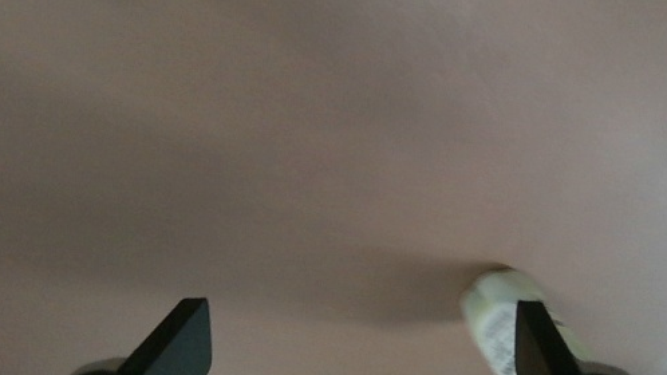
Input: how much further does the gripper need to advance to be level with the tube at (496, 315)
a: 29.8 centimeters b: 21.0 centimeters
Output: a: 29.8 centimeters
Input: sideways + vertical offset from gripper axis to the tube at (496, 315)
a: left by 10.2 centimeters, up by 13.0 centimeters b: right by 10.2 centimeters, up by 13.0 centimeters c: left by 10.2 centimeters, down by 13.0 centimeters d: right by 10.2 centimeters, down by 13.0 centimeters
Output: d: right by 10.2 centimeters, down by 13.0 centimeters
